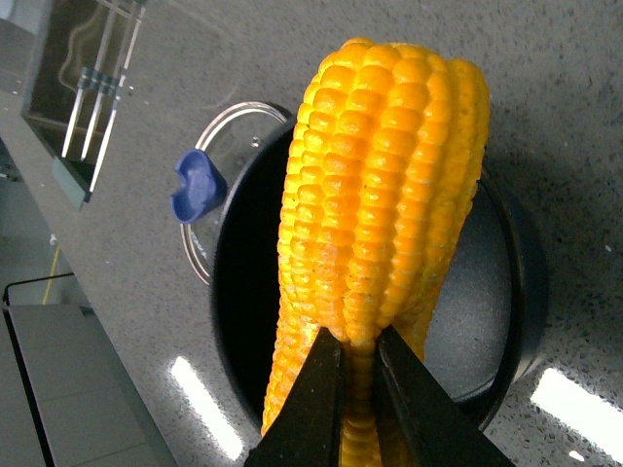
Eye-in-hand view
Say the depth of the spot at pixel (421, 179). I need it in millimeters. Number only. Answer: 86
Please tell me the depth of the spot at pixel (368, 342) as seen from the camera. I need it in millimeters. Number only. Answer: 89
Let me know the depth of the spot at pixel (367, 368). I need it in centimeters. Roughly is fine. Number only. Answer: 9
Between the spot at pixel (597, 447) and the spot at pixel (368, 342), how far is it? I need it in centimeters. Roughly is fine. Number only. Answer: 16
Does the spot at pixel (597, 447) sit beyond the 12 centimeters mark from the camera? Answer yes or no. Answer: yes
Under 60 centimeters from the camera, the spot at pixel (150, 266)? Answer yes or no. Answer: yes
